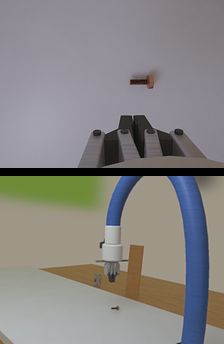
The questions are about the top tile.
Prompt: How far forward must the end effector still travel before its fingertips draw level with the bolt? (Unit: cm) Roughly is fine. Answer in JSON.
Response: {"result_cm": 11}

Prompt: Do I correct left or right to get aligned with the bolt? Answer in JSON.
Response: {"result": "right"}

